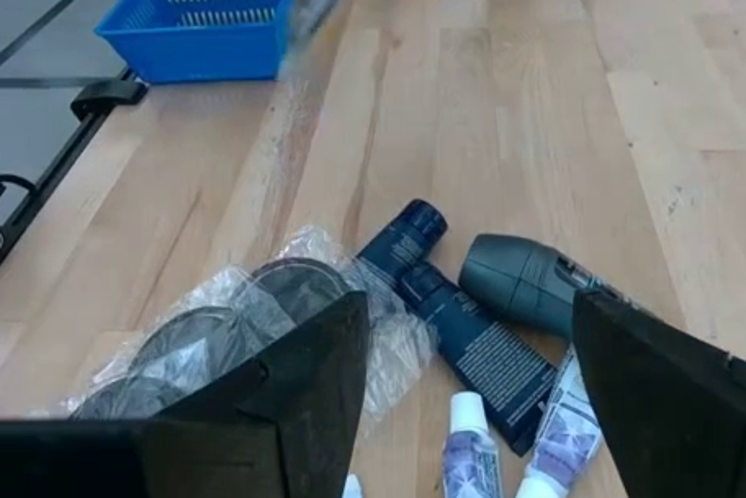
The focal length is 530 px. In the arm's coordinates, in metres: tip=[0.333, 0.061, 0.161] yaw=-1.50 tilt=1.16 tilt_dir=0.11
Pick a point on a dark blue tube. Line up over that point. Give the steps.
Dark blue tube: at (501, 367)
Where the gripper would land: below the image
Error right in the image ≈ 0.017 m
Error up in the image ≈ 0.070 m
Image right, in the arm's axes = (cos(yaw), sin(yaw)) = (cos(-1.50), sin(-1.50)) = (0.071, -0.997)
Image up, in the arm's axes = (-sin(yaw), cos(yaw)) = (0.997, 0.071)
Move = error right × image right + error up × image up = 0.017 × (0.071, -0.997) + 0.070 × (0.997, 0.071) = (0.071, -0.012) m
Target = tip + move = (0.333, 0.061) + (0.071, -0.012) = (0.404, 0.049) m
Length of the move = √(0.071² + (-0.012)²) = 0.072 m
Lined up before moving (within 0.02 m)? 0.072 ≥ 0.02, so no
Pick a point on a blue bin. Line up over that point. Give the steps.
Blue bin: at (195, 28)
Where the gripper would land: below the image
Error right in the image ≈ -0.197 m
Error up in the image ≈ 0.341 m
Image right, in the arm's axes = (cos(yaw), sin(yaw)) = (cos(-1.50), sin(-1.50)) = (0.071, -0.997)
Image up, in the arm's axes = (-sin(yaw), cos(yaw)) = (0.997, 0.071)
Move = error right × image right + error up × image up = -0.197 × (0.071, -0.997) + 0.341 × (0.997, 0.071) = (0.326, 0.221) m
Target = tip + move = (0.333, 0.061) + (0.326, 0.221) = (0.659, 0.282) m
Length of the move = √(0.326² + 0.221²) = 0.394 m
Lined up before moving (within 0.02 m)? 0.394 ≥ 0.02, so no
